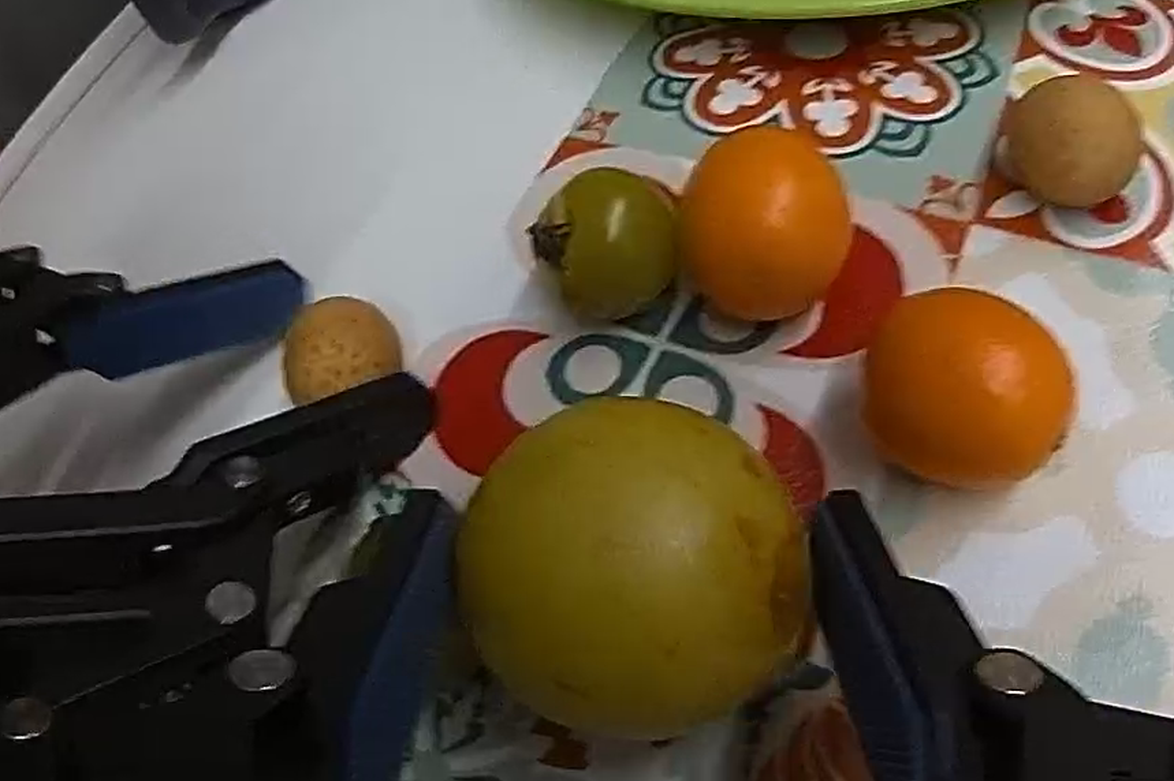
If a hand at the photo's centre reaches for the small tan fruit near (342, 348), does it go right or left?
Left.
Once the picture is rotated 180 degrees, which would have the larger top-origin y pixel value, the large yellow-green fruit near (638, 567) or the small tan fruit near (342, 348)?
The small tan fruit.
In the camera's view, should the gripper head right or left to get from the large yellow-green fruit near (638, 567) to the small tan fruit near (342, 348)?
Left.
Does the small tan fruit near (342, 348) miss out on being the less distant of it and the large yellow-green fruit near (638, 567) from the lens?
Yes.
